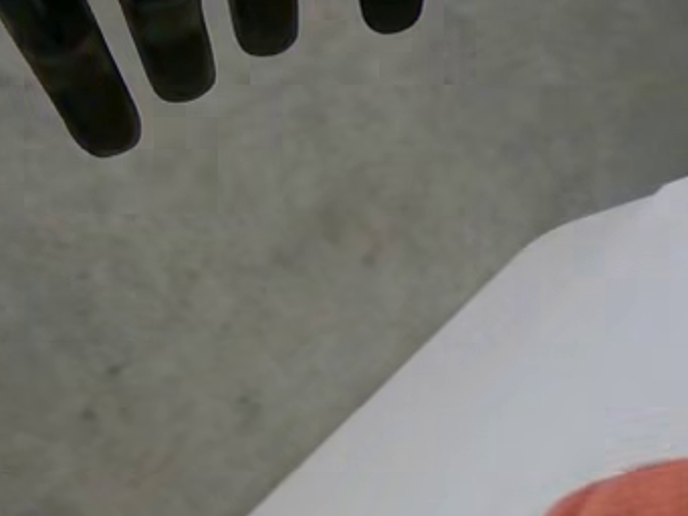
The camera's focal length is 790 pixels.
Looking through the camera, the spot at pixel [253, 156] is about 30.1 in away.
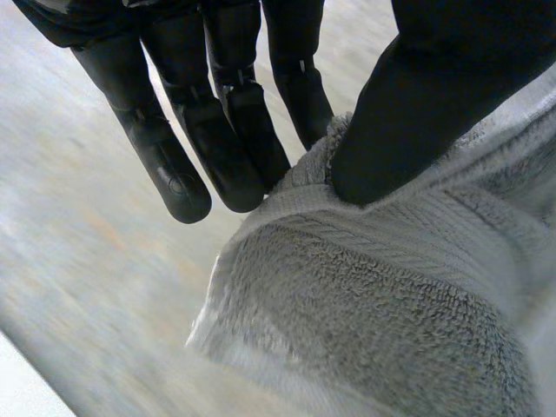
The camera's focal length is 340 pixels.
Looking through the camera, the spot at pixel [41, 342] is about 20.9 in away.
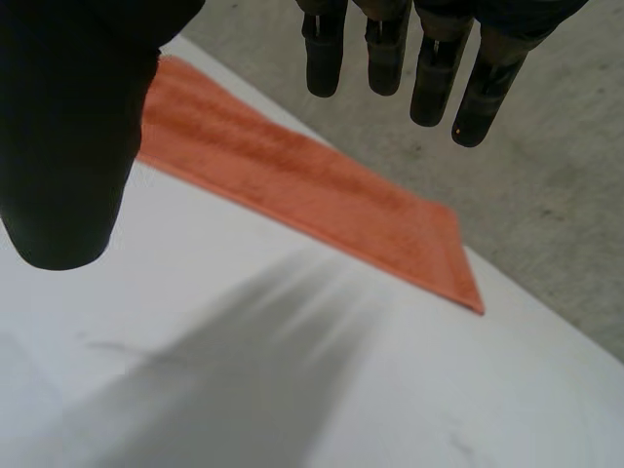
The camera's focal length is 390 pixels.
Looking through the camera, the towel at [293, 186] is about 16.4 in away.
